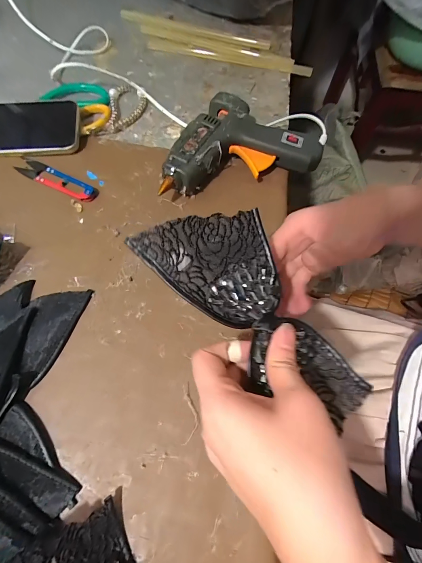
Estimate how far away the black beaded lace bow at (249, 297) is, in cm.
21.6
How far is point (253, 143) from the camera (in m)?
0.329
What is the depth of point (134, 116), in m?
0.404
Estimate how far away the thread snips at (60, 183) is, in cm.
35.7
